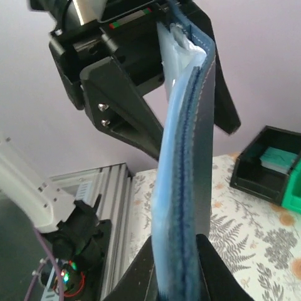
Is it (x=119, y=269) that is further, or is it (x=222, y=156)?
(x=222, y=156)

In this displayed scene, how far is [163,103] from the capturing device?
0.677 meters

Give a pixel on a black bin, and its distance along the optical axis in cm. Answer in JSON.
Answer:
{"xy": [268, 165], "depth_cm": 62.5}

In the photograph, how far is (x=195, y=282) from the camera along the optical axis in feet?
0.209

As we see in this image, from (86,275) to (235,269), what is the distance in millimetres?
277

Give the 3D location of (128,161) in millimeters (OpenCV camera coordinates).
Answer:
(-61, 31, 803)

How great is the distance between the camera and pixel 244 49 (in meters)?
0.599

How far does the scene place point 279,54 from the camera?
601 mm

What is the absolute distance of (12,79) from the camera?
667 millimetres

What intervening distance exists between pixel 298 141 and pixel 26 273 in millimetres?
659

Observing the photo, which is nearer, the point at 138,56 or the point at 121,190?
the point at 138,56

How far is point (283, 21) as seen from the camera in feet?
1.839

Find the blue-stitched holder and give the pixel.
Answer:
[185, 157]

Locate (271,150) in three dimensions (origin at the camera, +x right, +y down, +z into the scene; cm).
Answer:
(30.4, -0.1, 65.0)

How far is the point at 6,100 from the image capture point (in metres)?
0.700

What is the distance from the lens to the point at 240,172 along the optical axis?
1.953 ft

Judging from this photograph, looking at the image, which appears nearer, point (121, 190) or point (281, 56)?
point (281, 56)

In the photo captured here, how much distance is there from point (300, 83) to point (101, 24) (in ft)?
2.076

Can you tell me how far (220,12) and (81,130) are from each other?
0.451 m
